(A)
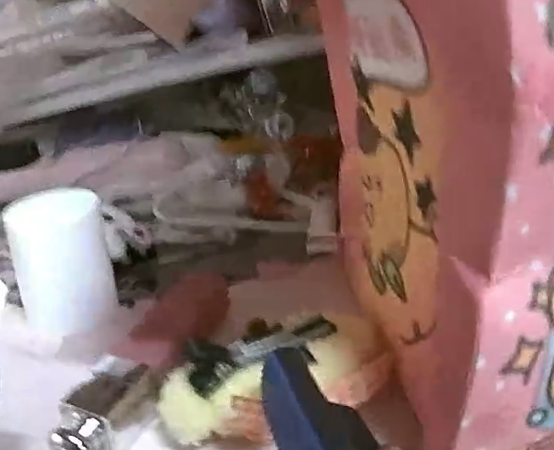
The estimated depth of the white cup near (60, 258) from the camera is 18.0 cm.
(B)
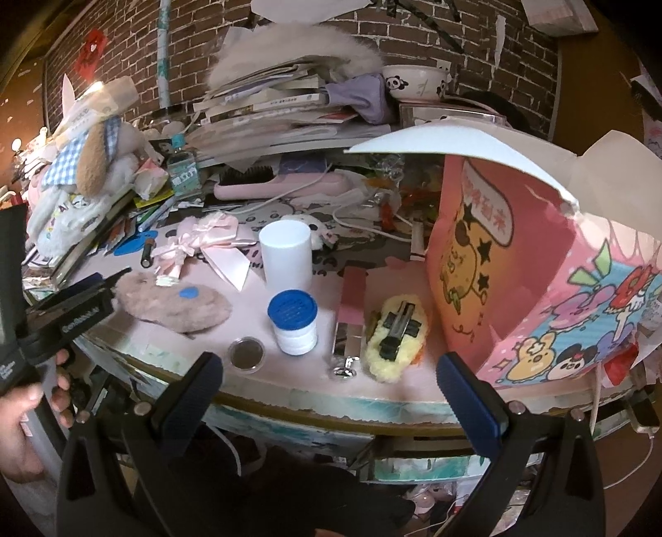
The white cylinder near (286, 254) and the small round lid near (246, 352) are 7.6 cm apart.
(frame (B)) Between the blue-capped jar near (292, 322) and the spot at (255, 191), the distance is 24.9 cm.
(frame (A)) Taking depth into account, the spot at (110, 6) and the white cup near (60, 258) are 29.1 cm apart.
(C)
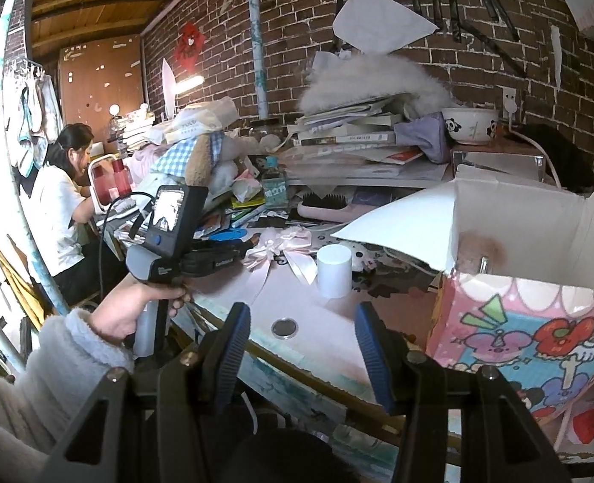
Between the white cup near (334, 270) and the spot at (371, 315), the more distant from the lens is the white cup near (334, 270).
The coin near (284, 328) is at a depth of 26.7 cm.
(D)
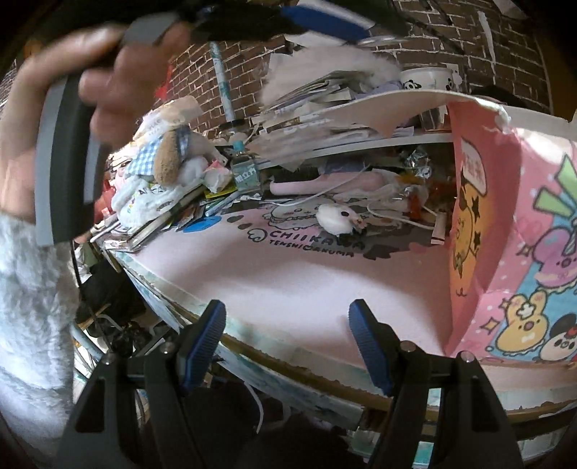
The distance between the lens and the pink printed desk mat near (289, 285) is 19.8 cm.
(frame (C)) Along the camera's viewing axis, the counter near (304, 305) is 29.8 cm out.
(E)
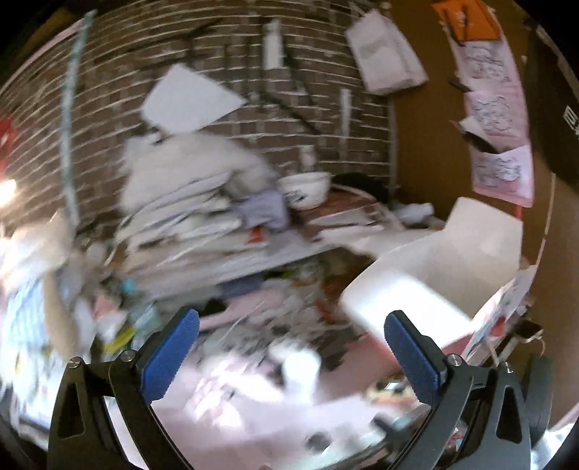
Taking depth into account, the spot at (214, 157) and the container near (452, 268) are 52.7 cm apart.
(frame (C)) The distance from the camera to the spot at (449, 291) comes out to 11.8 cm.
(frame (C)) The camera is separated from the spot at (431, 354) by 14.8 cm.
